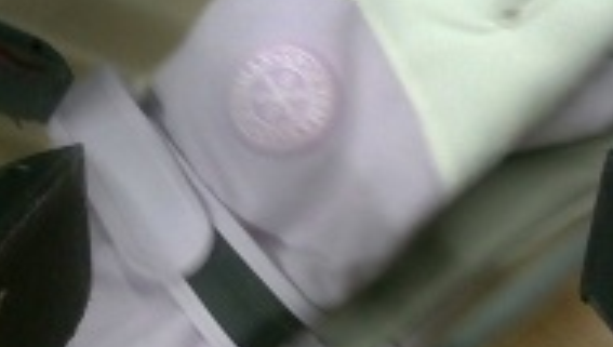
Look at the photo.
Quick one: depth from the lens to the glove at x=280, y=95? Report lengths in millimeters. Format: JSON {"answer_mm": 188}
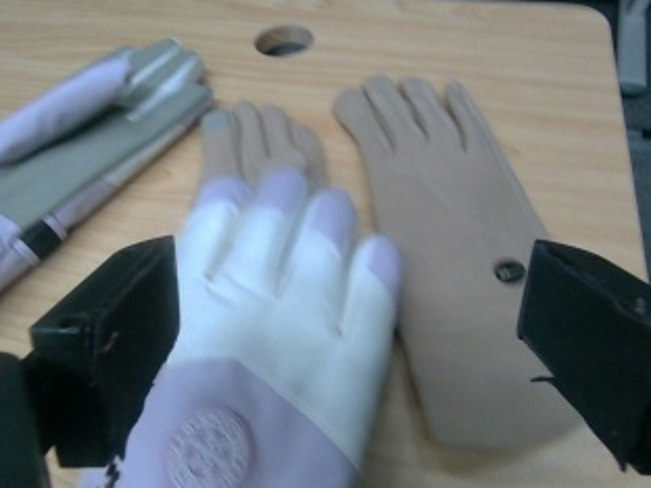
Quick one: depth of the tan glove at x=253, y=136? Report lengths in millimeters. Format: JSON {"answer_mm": 288}
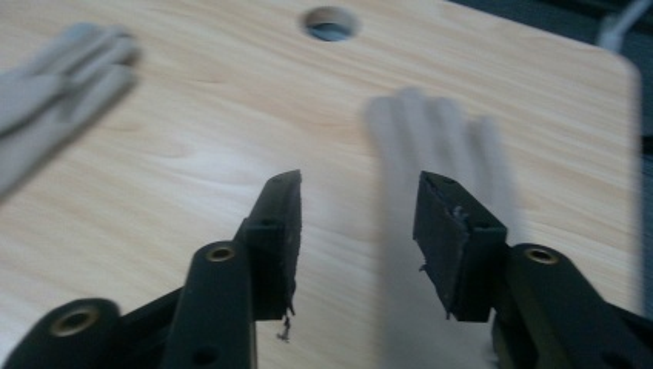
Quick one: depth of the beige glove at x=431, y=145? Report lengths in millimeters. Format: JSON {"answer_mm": 206}
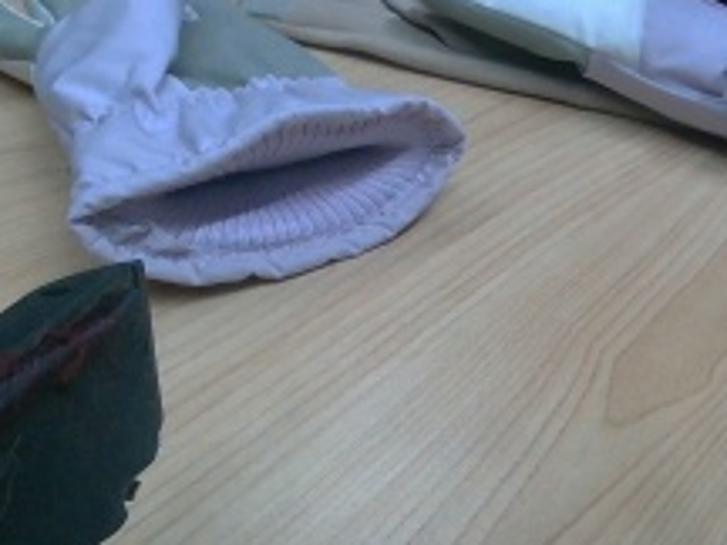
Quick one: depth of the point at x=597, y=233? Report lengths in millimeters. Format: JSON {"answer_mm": 239}
